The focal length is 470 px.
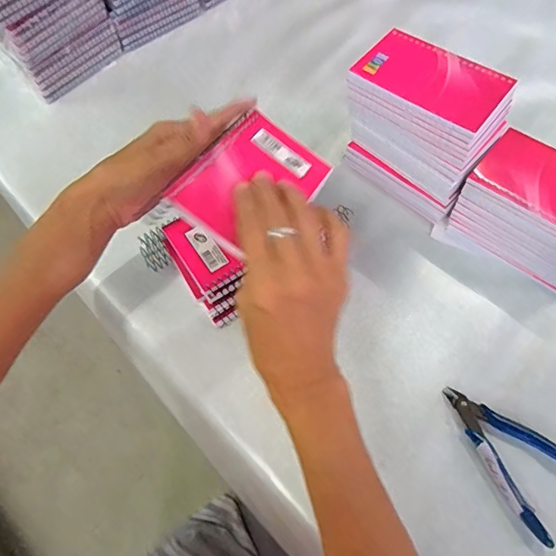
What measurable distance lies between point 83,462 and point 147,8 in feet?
3.16

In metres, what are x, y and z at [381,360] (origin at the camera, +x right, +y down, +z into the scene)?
(0.096, 0.075, 0.441)

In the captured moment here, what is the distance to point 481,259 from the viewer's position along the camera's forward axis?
0.49 metres

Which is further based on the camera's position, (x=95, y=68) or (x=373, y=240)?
(x=95, y=68)

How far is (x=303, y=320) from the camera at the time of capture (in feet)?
0.95

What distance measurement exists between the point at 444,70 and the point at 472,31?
316 millimetres

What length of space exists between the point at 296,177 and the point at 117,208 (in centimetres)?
14.4

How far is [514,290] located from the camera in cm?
46.8

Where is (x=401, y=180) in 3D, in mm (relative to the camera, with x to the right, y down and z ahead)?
(136, -108, 508)

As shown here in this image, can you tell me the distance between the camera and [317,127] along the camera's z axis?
58.0 cm

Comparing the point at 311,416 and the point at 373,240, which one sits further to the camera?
the point at 373,240

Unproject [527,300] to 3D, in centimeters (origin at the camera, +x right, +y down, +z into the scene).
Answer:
(24.3, 2.1, 46.1)

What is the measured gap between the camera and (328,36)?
0.67m

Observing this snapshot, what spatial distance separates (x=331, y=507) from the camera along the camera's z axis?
298 millimetres

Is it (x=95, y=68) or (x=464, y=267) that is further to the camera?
(x=95, y=68)

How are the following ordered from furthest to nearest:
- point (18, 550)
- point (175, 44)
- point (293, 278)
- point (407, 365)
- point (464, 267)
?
point (18, 550) > point (175, 44) > point (464, 267) > point (407, 365) > point (293, 278)

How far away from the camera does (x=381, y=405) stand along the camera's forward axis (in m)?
0.42

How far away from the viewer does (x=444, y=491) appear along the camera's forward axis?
15.31 inches

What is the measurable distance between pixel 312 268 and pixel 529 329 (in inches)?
10.57

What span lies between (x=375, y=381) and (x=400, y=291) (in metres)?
0.10

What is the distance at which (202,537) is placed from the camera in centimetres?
49.4

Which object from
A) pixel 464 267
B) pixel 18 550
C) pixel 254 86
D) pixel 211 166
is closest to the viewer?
pixel 211 166

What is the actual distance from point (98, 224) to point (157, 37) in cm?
44.5
